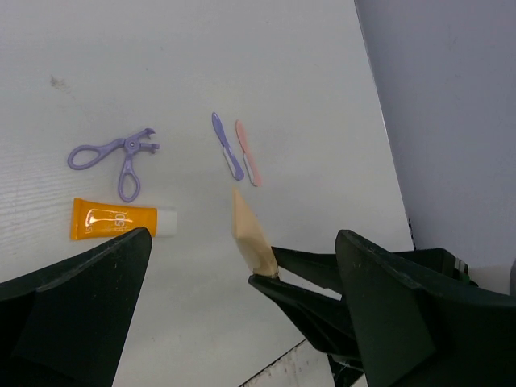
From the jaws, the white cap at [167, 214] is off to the left as seen in the photo.
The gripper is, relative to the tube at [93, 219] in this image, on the right.
